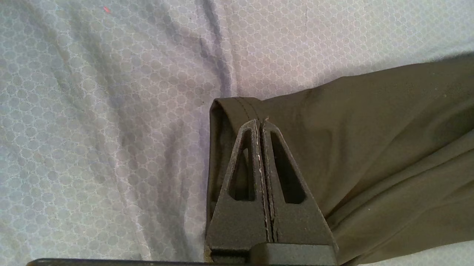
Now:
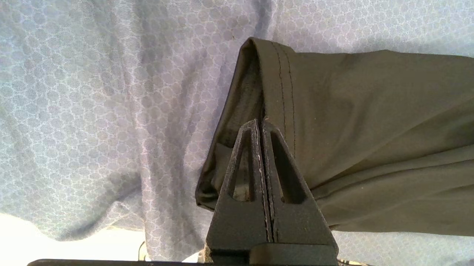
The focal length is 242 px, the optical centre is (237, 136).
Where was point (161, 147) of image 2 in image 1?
[156, 219]
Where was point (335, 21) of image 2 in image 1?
[290, 65]
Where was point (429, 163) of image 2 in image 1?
[426, 166]
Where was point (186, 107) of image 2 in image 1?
[175, 175]
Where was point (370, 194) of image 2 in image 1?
[380, 213]
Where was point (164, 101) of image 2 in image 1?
[150, 174]
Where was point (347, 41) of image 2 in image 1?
[306, 79]
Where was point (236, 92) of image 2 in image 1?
[217, 149]
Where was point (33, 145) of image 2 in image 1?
[32, 252]
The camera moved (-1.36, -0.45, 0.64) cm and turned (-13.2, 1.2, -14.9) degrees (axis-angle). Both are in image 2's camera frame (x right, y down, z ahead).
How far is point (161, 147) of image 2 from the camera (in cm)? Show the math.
In image 1: (156, 219)
Lens distortion: small
Without the rotation = (156, 219) rotated by (13.2, -1.2, 14.9) degrees = (143, 138)
Parallax in x = 143 - 161 = -18 px
Pixels from centre = 143 - 237 = -94 px
Depth = (focal length * move right - pixels from centre * move ahead) / parallax = (242 * (-1.36) - (-94) * 0.64) / (-18) = (-329.12 - (-60.16)) / (-18) = -268.96 / (-18) = 14.9 cm
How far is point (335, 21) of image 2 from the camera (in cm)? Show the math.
In image 1: (290, 65)
Lens distortion: small
Without the rotation = (290, 65) rotated by (13.2, -1.2, 14.9) degrees = (315, 18)
Parallax in x = 315 - 335 = -20 px
Pixels from centre = 315 - 237 = 78 px
Depth = (focal length * move right - pixels from centre * move ahead) / parallax = (242 * (-1.36) - 78 * 0.64) / (-20) = (-329.12 - 49.92) / (-20) = -379.04 / (-20) = 19.0 cm
